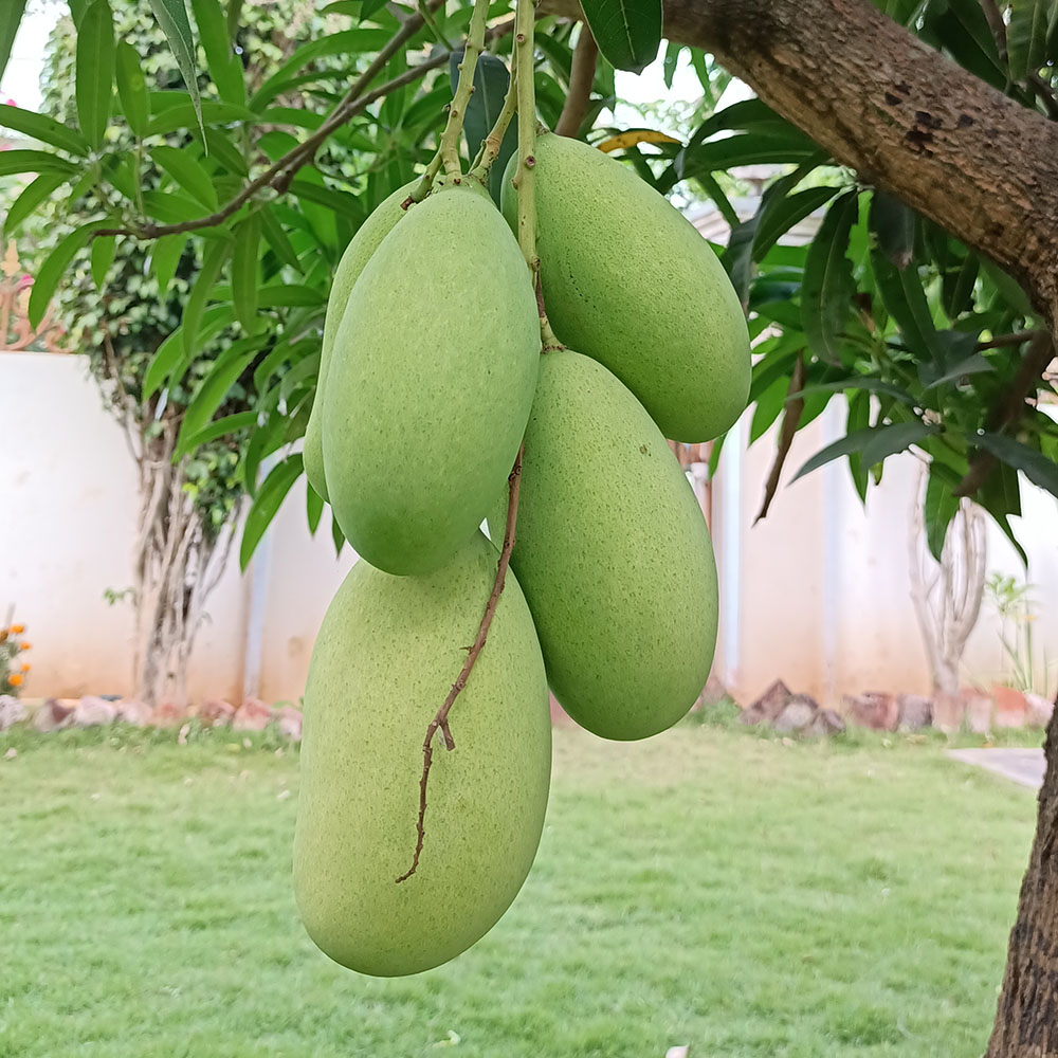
camera distance difference the green leaf near column 828, row 280 vs the mango cluster near column 434, row 559 (centimeters): 48.6
3D distance between the green leaf near column 828, row 280 and the mango cluster near column 434, row 559 (centimeters): 55.6
sensor-to-green mango near column 383, row 765 distance (centimeters): 46.4
